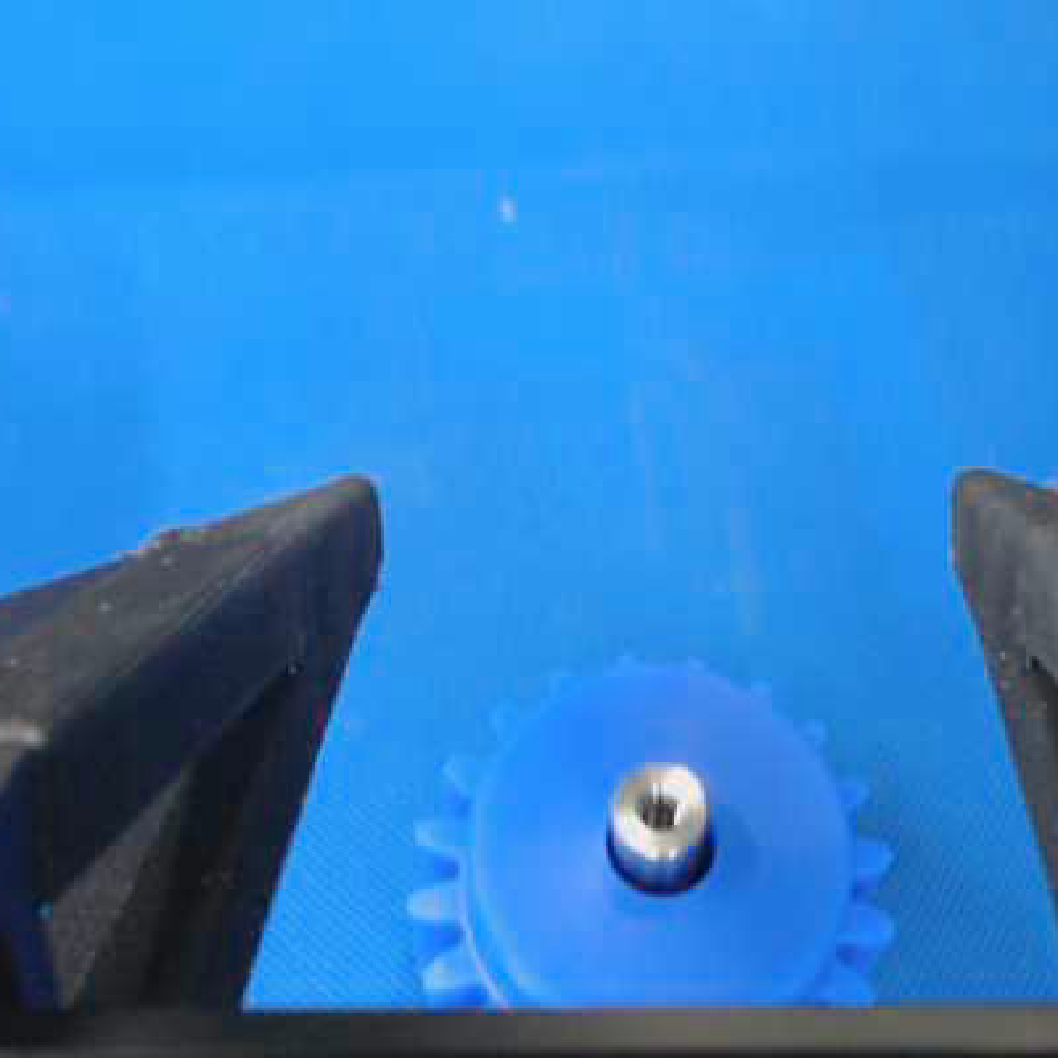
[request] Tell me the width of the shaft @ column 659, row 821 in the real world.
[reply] ~0.5 in.
